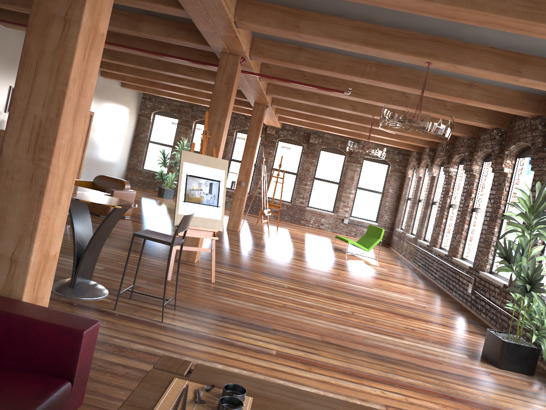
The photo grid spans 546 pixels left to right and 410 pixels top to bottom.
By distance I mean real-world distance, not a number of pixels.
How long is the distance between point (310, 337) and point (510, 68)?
359 cm

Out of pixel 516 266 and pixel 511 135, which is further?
pixel 511 135

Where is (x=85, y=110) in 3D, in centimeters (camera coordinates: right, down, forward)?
(-107, -41, 269)

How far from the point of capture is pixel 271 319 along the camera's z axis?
5.04 metres

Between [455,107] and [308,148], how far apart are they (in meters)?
8.09

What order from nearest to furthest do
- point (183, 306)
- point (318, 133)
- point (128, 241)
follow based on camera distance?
point (183, 306), point (128, 241), point (318, 133)

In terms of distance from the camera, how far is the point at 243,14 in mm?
5350

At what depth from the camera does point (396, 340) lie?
208 inches

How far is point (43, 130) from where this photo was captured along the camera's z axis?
247 centimetres

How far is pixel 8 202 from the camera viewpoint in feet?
8.16

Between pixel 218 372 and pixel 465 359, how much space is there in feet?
12.9

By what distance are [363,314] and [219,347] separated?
2734 mm

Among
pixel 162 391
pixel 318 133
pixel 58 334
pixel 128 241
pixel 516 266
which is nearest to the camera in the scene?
pixel 162 391

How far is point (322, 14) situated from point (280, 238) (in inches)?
284

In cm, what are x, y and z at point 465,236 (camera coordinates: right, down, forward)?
(381, 106, 936)

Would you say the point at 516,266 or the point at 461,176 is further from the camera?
the point at 461,176

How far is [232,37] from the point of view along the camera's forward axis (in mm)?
5946

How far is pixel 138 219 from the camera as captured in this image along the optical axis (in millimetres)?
9774

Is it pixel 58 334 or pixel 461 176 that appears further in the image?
pixel 461 176

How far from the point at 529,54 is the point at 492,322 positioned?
4.02 meters

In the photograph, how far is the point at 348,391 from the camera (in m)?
3.66

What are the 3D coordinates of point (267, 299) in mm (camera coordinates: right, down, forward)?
(-62, 1429, 5823)

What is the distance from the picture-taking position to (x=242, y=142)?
16327 millimetres
